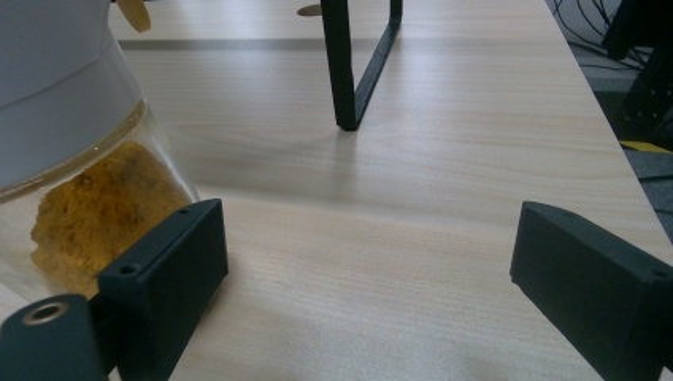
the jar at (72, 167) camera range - 0.063 m
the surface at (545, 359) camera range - 0.087 m
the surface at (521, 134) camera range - 0.153 m
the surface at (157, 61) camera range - 0.275 m
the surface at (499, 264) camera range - 0.108 m
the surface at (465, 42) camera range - 0.231 m
